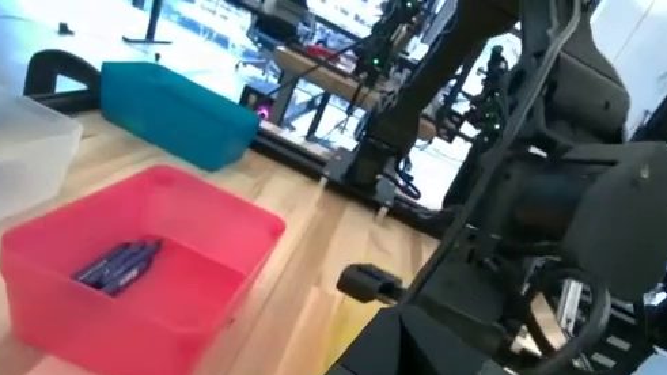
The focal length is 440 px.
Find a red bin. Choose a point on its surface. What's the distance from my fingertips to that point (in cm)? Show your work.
Where the fingertips would meet: pixel (395, 325), depth ≈ 11.0 cm
Red bin: pixel (135, 337), depth ≈ 24.7 cm
Forward = object depth − fingertip depth = 24.7 − 11.0 = 13.7 cm
Right of the fingertips ≈ -13.4 cm
Down from the fingertips ≈ 3.1 cm
Distance = √(forward² + right² + down²) = √(13.7² + (-13.4)² + 3.1²) = 19.4 cm
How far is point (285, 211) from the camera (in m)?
0.58
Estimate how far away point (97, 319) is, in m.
0.24
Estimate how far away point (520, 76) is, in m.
0.28
